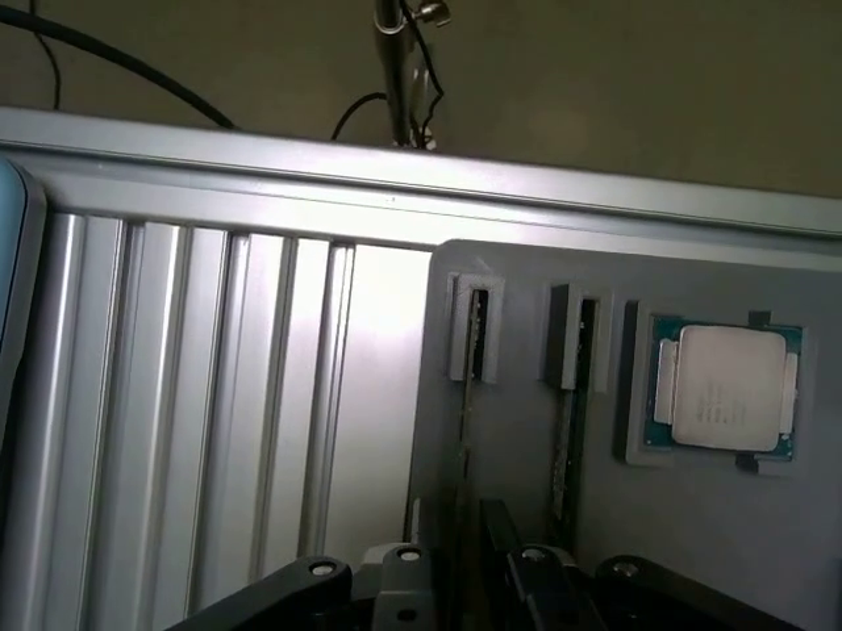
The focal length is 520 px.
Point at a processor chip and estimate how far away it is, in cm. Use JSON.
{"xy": [726, 389], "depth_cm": 17.7}
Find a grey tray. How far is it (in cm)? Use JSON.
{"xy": [526, 330], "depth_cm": 19.0}
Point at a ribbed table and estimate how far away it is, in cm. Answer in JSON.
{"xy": [199, 396], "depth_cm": 19.7}
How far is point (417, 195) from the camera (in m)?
0.20
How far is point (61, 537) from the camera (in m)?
0.19
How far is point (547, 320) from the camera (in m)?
0.19
